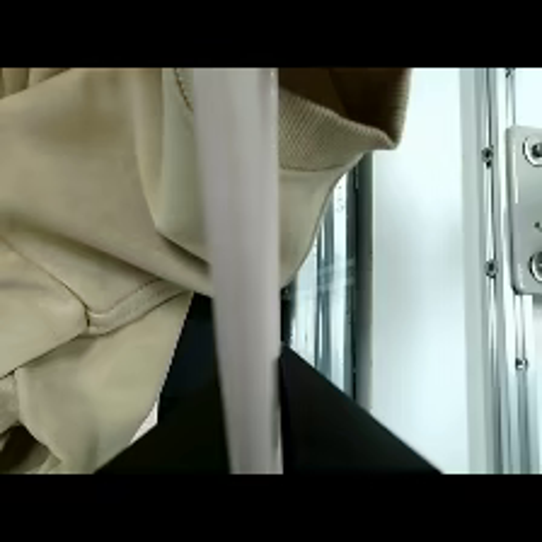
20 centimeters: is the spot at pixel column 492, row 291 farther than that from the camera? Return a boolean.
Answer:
True
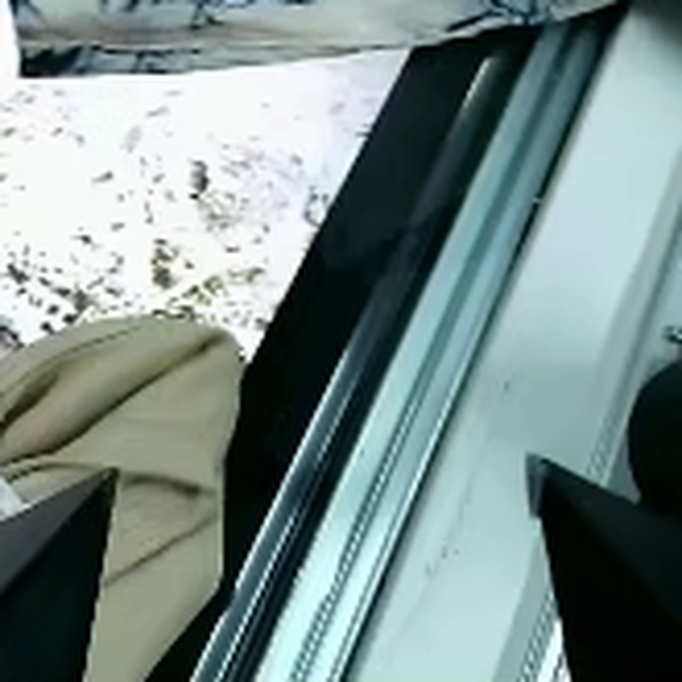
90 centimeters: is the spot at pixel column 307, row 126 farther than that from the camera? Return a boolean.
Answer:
False
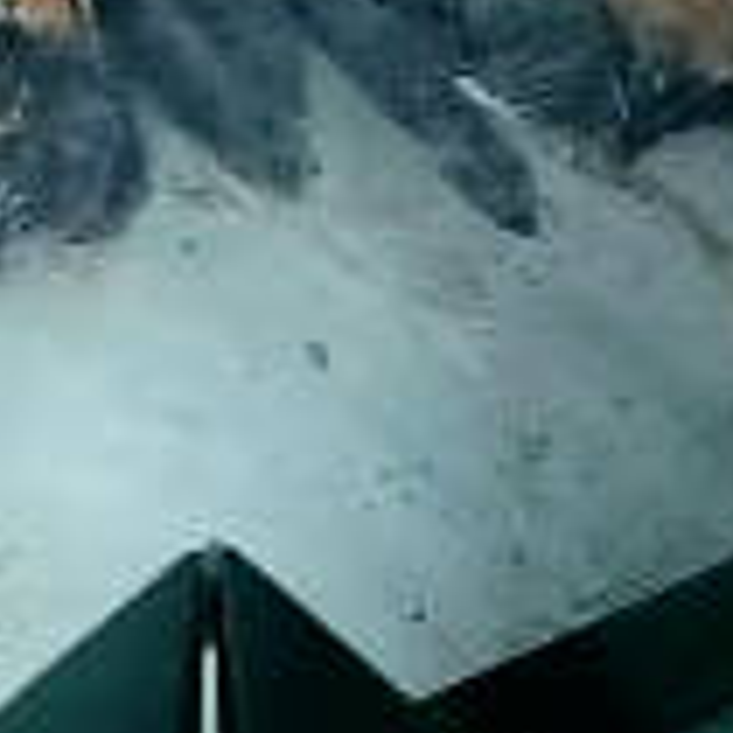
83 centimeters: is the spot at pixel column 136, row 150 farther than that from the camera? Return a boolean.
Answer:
False
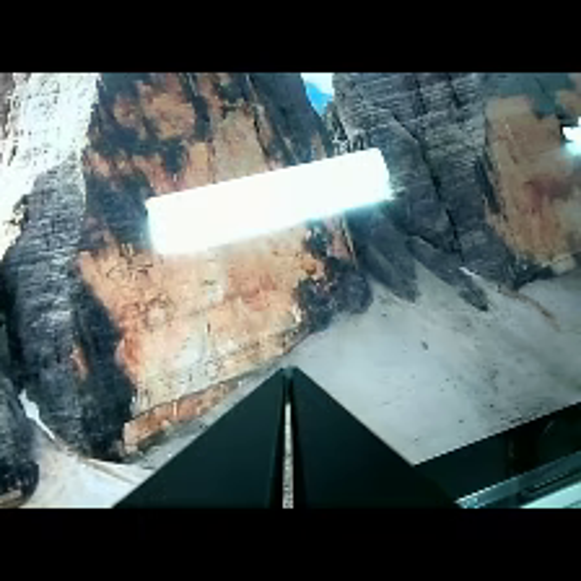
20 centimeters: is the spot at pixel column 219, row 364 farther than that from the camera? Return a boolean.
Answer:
True
